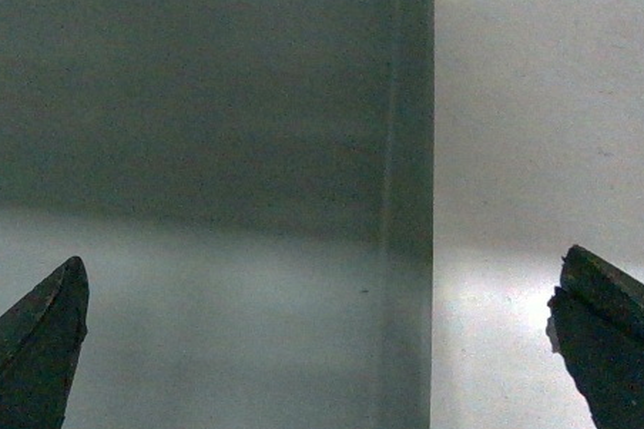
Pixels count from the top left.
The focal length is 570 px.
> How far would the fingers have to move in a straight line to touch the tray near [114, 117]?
91 mm.
